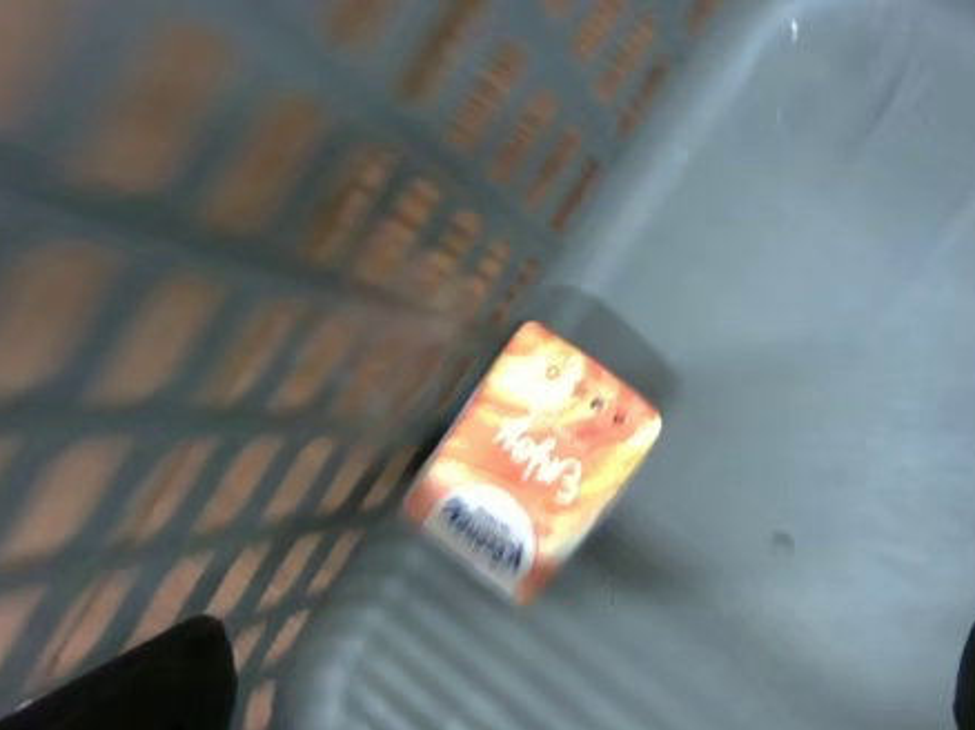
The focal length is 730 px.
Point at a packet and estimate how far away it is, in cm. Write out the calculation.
Location: (533, 464)
Edges: (461, 559), (602, 365)
Span in the image = sqrt((602 - 461)^2 + (559 - 365)^2) = 240 px
Physical span ≈ 7.8 cm
Distance from the camera = focal length * physical span / span in the image = 730 * 7.8 / 240 = 23.7 cm
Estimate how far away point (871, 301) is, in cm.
23.4
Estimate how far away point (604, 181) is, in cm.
23.8
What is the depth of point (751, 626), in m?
0.24
